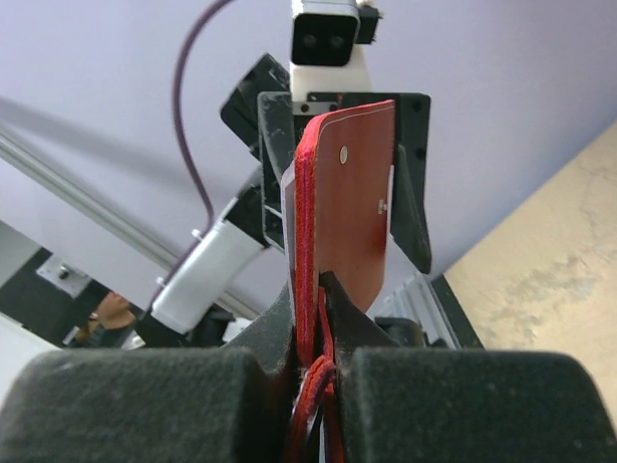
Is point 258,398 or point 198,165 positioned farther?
point 198,165

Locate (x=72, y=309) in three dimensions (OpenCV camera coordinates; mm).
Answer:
(-661, 219, 1103)

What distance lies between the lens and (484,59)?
2.065ft

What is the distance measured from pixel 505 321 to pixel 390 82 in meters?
0.41

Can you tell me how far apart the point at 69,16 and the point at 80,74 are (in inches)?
3.30

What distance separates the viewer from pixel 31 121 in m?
0.69

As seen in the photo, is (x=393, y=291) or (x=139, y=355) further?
(x=393, y=291)

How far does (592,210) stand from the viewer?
546 millimetres

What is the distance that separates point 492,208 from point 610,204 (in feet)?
0.70

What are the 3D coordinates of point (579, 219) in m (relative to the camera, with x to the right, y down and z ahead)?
(0.391, -0.017, 0.555)

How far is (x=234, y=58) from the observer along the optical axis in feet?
2.08

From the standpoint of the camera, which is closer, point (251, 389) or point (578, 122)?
point (251, 389)

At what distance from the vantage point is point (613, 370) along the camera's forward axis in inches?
15.56

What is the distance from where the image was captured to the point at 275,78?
1.070 feet

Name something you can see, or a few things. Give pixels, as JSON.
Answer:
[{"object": "red cover", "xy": [352, 207]}]

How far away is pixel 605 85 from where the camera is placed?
634 mm

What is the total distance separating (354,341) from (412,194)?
18.4 cm

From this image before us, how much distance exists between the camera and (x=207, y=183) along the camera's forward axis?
28.61 inches
